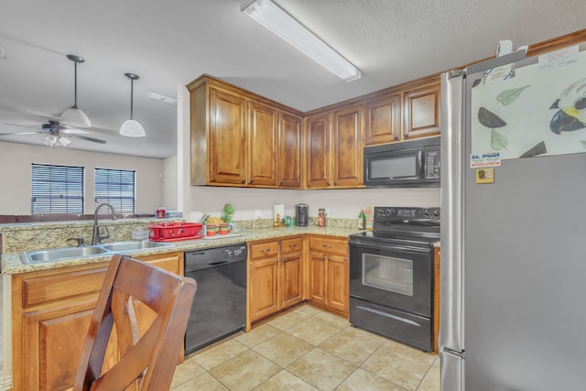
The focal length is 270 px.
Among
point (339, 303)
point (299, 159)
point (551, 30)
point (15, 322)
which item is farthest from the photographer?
point (299, 159)

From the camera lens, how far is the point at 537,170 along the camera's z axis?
2.87 ft

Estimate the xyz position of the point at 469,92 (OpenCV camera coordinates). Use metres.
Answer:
(0.66, -0.39, 1.01)

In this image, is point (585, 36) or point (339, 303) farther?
point (339, 303)

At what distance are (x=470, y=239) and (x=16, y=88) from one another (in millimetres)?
4342

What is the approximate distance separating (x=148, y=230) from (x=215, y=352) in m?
1.18

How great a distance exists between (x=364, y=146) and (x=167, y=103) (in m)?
2.47

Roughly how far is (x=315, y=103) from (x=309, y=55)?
1.14 metres

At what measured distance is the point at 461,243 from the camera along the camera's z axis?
1.02 metres

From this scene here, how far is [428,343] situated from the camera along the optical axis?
2121mm

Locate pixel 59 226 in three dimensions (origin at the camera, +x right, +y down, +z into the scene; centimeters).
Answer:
(-175, 23, 202)

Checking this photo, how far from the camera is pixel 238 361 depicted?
204 cm

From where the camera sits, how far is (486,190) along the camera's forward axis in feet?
3.18

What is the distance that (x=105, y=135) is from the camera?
5.23m

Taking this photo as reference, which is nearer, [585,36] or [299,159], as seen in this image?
[585,36]

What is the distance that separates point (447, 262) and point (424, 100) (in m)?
1.98

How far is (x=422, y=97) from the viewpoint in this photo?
2.55 metres

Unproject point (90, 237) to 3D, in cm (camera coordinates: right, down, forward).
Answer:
(-161, 33, 213)

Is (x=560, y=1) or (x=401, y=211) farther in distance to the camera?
(x=401, y=211)

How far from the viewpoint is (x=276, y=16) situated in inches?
64.2

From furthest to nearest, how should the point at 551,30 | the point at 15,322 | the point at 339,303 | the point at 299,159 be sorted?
the point at 299,159
the point at 339,303
the point at 551,30
the point at 15,322

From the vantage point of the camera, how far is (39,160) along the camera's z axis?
614 cm

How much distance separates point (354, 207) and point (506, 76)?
2448mm
